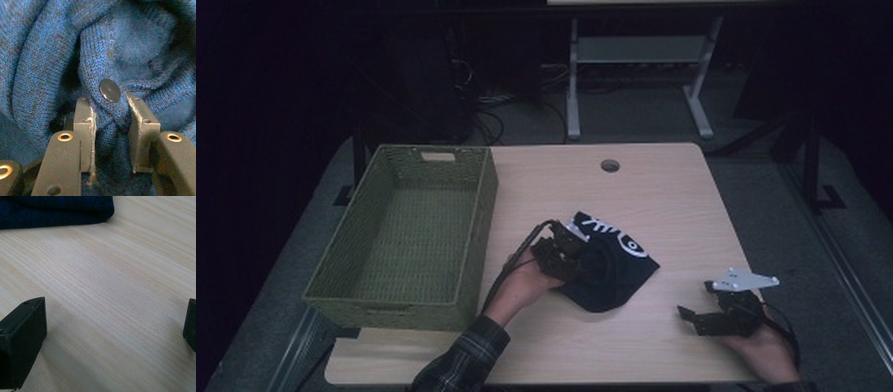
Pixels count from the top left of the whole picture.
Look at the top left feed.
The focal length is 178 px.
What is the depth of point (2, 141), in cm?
9.7
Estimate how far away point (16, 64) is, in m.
0.085
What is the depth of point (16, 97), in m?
0.086
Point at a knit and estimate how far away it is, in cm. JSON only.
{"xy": [21, 61], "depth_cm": 8.4}
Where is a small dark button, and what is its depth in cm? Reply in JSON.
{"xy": [109, 91], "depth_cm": 8.9}
